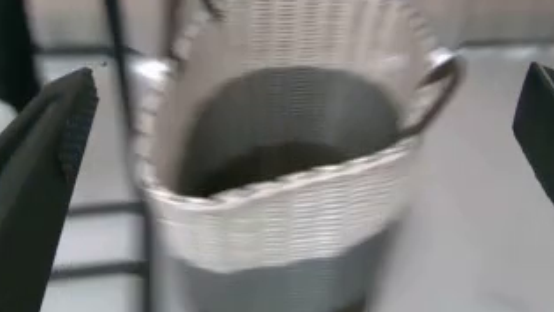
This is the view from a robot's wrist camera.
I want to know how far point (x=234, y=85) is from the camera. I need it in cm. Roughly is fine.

About 92 centimeters.

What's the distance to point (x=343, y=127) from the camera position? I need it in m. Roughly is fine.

About 1.04 meters.

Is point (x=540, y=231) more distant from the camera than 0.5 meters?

Yes.

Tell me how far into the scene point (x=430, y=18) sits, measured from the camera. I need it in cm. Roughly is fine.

About 157 centimeters.

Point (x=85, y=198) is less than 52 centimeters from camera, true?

No.

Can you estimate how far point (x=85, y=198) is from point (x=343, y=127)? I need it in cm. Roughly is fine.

About 53 centimeters.

